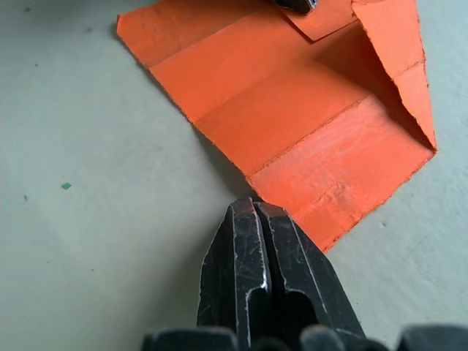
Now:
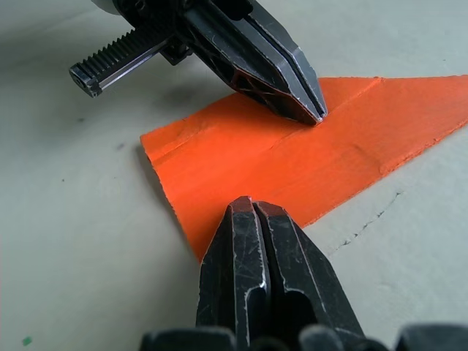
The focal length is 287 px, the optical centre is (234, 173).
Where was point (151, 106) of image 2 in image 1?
out of view
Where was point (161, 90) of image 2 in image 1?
out of view
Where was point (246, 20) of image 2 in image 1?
out of view
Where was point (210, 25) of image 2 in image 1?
out of view
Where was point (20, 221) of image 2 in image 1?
[5, 108]
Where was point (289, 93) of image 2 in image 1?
out of view
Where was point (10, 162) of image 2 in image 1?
out of view
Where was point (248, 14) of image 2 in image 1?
out of view
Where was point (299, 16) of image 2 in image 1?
out of view
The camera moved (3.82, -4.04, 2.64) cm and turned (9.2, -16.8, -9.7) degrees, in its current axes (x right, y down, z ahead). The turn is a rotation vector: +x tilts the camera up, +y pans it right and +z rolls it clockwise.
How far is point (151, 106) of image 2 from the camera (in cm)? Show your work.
Match in image 1: out of view, so can't triangulate
Depth ≈ 15.4 cm
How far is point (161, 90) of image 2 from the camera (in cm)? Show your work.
Match in image 1: out of view, so can't triangulate
Depth ≈ 16.0 cm
